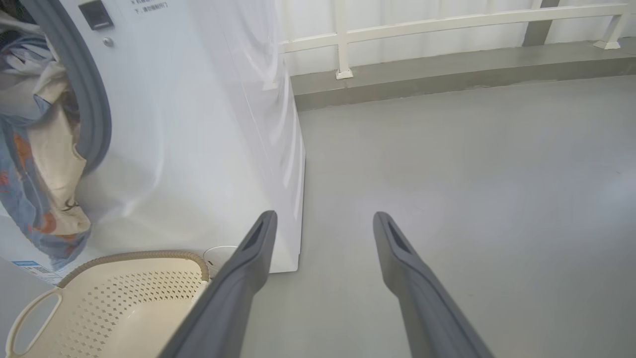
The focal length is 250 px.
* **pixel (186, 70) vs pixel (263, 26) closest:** pixel (186, 70)
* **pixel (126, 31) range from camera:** 199 millimeters
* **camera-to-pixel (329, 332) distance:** 381 millimeters
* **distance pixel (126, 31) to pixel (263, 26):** 209 millimeters
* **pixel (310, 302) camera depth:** 420 millimeters
